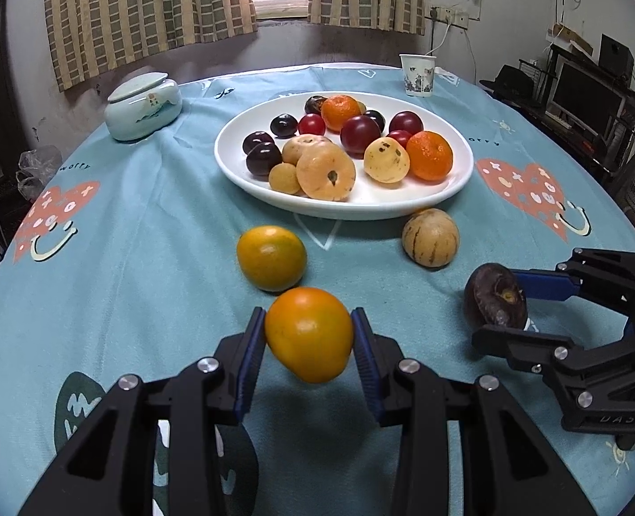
Question: The spot at pixel (520, 175): more than 18 cm from the lens or not? (Y/N)
Answer: Y

Question: Checking: how far is the spot at pixel (308, 384) from my camera right now?
Answer: 13 cm

Question: Looking at this photo, what's the depth of the spot at pixel (277, 448)?
Answer: 11 cm

Question: Of the spot at pixel (229, 194) and the spot at pixel (359, 87), is the latter farther from the camera? (Y/N)
Answer: Y

Question: Find the depth of the spot at pixel (487, 164).
Answer: 27 cm

